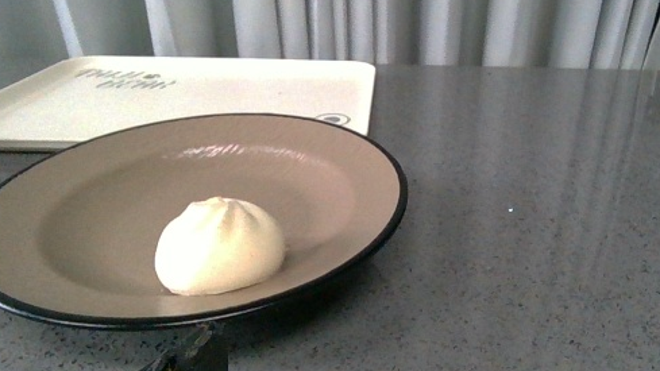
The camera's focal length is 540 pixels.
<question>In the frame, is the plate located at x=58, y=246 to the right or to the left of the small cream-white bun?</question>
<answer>Left</answer>
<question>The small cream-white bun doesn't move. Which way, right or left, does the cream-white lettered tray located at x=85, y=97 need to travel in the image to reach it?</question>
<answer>Right</answer>
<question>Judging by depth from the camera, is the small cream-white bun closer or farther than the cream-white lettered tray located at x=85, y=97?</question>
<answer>Closer</answer>
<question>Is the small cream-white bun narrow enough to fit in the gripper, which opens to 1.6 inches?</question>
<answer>No</answer>
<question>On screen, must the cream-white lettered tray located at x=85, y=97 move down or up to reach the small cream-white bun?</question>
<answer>Down</answer>
